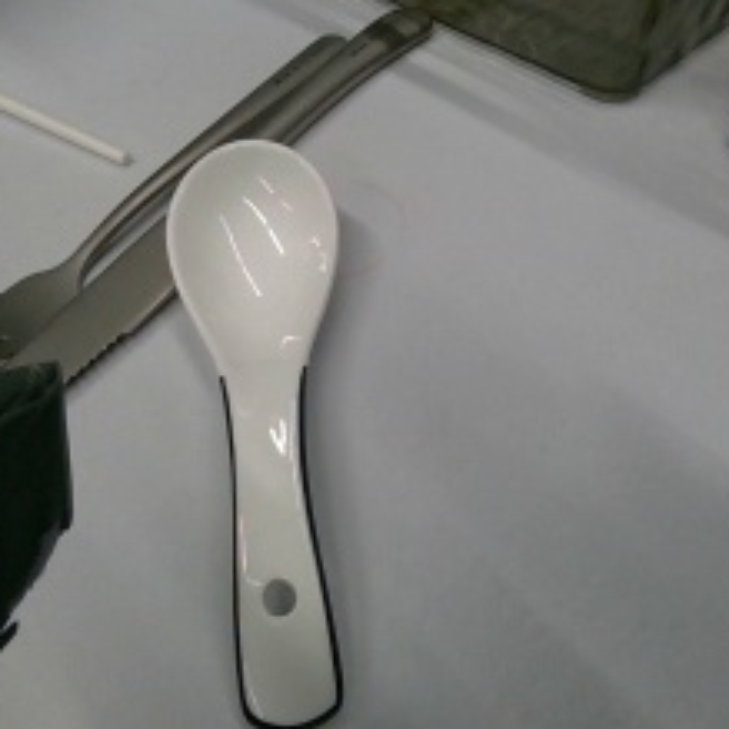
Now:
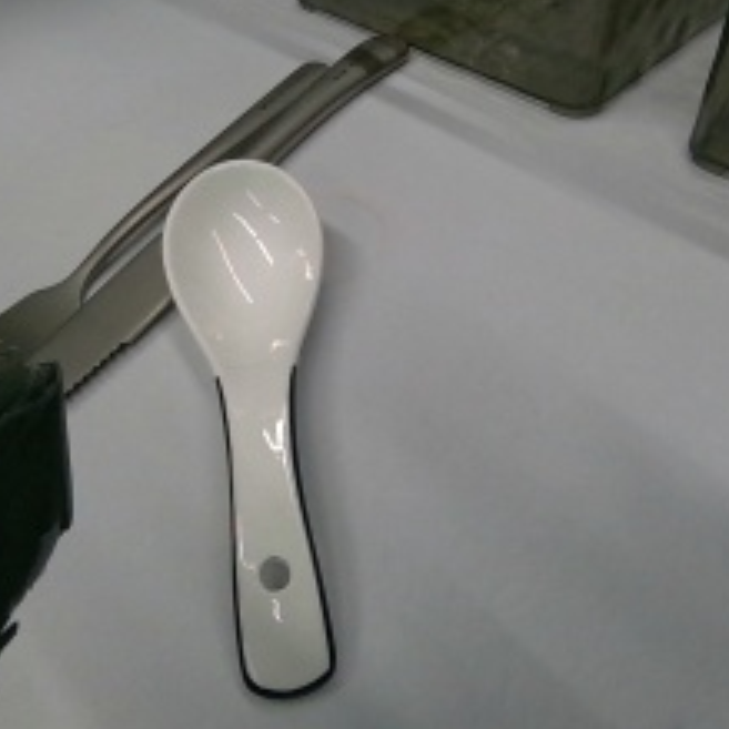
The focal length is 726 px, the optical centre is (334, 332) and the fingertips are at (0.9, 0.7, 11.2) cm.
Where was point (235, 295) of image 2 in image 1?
[243, 286]
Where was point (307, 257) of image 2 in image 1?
[322, 248]
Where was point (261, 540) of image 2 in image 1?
[265, 557]
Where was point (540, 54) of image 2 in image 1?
[574, 33]
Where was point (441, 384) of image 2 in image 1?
[460, 388]
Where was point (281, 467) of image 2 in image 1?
[288, 475]
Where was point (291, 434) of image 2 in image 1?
[299, 438]
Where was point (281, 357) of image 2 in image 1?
[291, 355]
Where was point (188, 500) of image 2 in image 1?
[188, 506]
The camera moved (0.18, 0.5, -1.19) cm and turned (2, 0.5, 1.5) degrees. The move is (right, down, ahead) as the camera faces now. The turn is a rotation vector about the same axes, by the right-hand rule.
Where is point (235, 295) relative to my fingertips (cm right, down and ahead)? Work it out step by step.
Same point in image 1: (243, 286)
Lens distortion: small
With the camera's turn undone = (243, 286) rotated by (-2, -0.5, -1.5) degrees = (236, 314)
Shift in y = 314 - 295 = 19 px
Pixels from centre = 314 - 332 = -18 px
Depth = (focal length * move down - pixels from centre * move ahead) / shift = (726 * 0.5 - (-18) * (-1.19)) / 19 = (363 - 21.42) / 19 = 341.58 / 19 = 18.0 cm
Right of the camera = (x - centre x) * depth / focal length = (235 - 334) * 18.0 / 726 = -2.5 cm
Down from the camera = (y - centre y) * depth / focal length = (295 - 332) * 18.0 / 726 = -0.9 cm
Offset = (right, down, depth) - fingertips = (-2.5, -0.9, 18.0) - (0.9, 0.7, 11.2) = (-3.4, -1.6, 6.8) cm
If I closed now, would that point be between the fingertips? no
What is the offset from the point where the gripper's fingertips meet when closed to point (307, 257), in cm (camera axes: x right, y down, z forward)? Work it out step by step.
Same point in image 1: (322, 248)
Lens distortion: small, but the shift is too small to rely on once the turn is undone
Estimated depth ~ 18.9 cm
Right of the camera = (x - centre x) * depth / focal length = (307 - 334) * 18.9 / 726 = -0.7 cm
Down from the camera = (y - centre y) * depth / focal length = (257 - 332) * 18.9 / 726 = -2.0 cm
Offset = (right, down, depth) - fingertips = (-0.7, -2.0, 18.9) - (0.9, 0.7, 11.2) = (-1.6, -2.7, 7.7) cm
If I closed now, would that point be between the fingertips? no
